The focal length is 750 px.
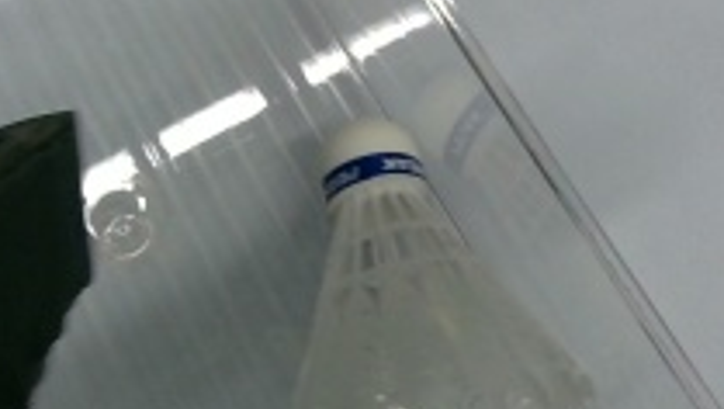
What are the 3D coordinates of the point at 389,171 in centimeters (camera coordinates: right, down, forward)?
(0.7, -0.9, 19.1)

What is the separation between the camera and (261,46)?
0.694 feet

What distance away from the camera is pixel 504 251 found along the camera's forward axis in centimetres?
20.4

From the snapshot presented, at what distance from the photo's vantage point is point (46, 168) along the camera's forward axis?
0.08m

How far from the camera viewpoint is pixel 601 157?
210 mm

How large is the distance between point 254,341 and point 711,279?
4.82 inches

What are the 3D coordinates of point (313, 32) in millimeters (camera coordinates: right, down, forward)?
(-14, -50, 213)

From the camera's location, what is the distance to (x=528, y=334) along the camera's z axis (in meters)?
0.20

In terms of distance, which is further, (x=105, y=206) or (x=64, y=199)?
(x=105, y=206)

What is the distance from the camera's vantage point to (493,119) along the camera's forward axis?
21.1cm

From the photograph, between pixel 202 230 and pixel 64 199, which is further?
pixel 202 230

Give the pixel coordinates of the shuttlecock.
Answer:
(420, 317)

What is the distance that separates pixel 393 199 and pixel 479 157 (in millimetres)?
33

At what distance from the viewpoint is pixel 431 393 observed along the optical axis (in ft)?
0.62

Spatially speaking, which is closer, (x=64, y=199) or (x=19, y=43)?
(x=64, y=199)

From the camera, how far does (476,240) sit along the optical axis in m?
0.20

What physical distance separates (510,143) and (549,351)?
56 millimetres

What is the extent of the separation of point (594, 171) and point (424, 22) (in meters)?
0.06
